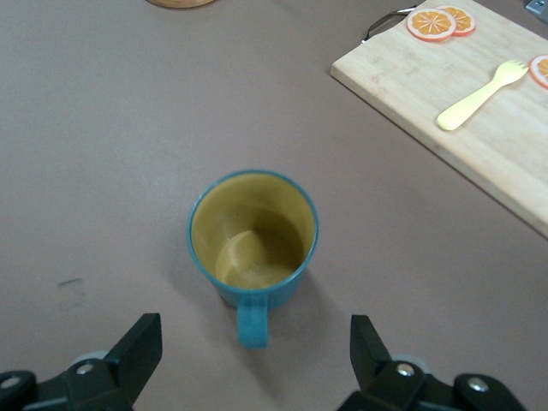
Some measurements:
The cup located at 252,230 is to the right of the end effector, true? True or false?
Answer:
False.
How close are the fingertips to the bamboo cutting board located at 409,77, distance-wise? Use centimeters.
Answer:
34.6
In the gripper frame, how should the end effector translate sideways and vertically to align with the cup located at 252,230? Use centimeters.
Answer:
left 1.2 / up 3.0
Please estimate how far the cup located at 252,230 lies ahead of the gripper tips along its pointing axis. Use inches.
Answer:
5.7
